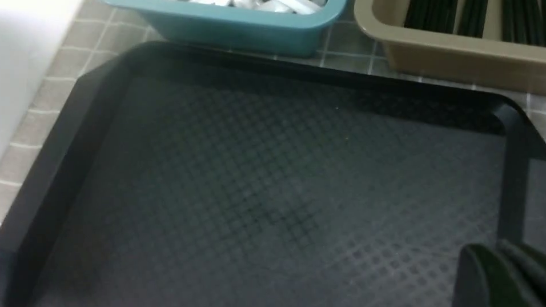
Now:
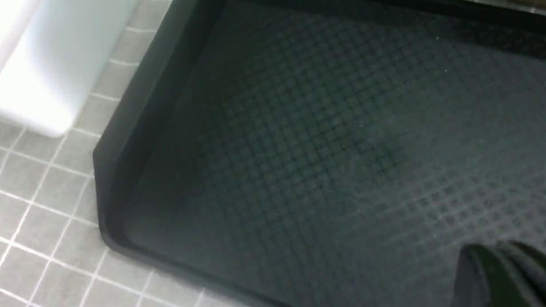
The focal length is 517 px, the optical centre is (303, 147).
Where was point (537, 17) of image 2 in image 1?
[424, 86]
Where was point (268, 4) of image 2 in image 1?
[175, 81]
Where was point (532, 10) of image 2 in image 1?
[419, 79]
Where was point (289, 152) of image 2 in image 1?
[201, 228]
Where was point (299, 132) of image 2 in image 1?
[210, 207]
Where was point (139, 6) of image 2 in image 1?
[42, 87]
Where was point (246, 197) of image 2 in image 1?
[158, 278]
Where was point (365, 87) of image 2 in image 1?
[273, 157]
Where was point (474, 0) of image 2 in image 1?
[367, 73]
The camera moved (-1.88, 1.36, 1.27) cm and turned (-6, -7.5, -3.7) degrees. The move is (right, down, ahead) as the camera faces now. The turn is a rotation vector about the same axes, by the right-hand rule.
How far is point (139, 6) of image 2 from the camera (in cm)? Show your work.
In image 1: (42, 87)
Lens distortion: small
Corrected for the turn = (42, 87) rotated by (6, 7.5, 3.7) degrees = (124, 22)
Parallax in y = 22 − 6 = 16 px
Pixels from centre = 22 − 147 = -125 px
Depth = (focal length × move down − pixels from centre × move ahead) ÷ parallax = (517 × 1.36 − (-125) × 1.27) ÷ 16 = (703.12 − (-158.75)) ÷ 16 = 861.87 ÷ 16 = 53.9 cm
